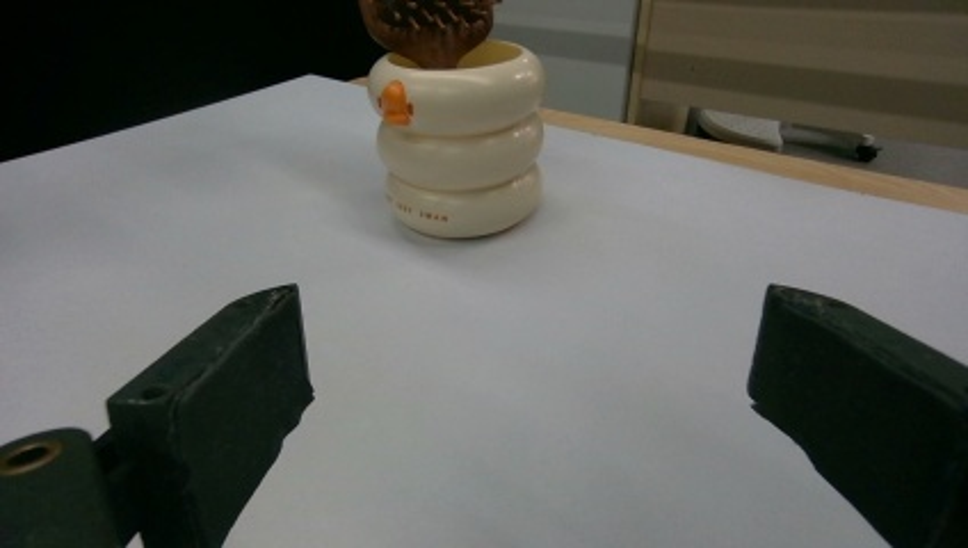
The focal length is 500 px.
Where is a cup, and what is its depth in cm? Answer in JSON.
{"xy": [462, 138], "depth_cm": 26.8}
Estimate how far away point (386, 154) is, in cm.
28.8
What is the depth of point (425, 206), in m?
0.29
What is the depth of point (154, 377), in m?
0.06
